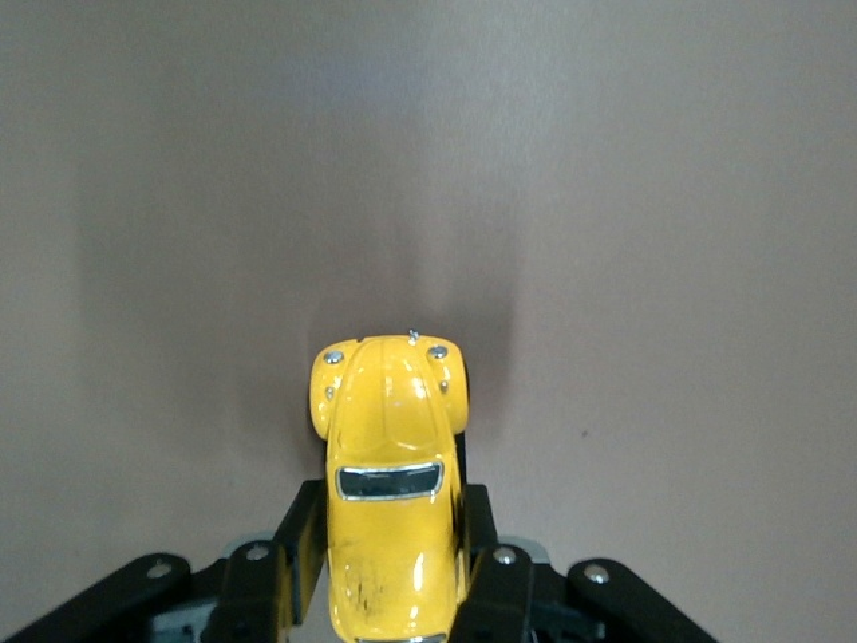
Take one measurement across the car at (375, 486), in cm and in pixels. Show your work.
Real size ≈ 3.9 cm
Edge pixels: (326, 487), (464, 486)
Size in the image = √((464 − 326)² + (487 − 486)²) = 138 px
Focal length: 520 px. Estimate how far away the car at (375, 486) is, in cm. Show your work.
Distance from the camera = focal length × real size / size in the image = 520 × 3.9 / 138 = 14.7 cm
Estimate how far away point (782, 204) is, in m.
0.170
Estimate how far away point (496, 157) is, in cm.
16.2
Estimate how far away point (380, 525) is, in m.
0.138
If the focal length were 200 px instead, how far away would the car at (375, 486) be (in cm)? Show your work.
Distance from the camera = focal length × real size / size in the image = 200 × 3.9 / 138 = 5.7 cm
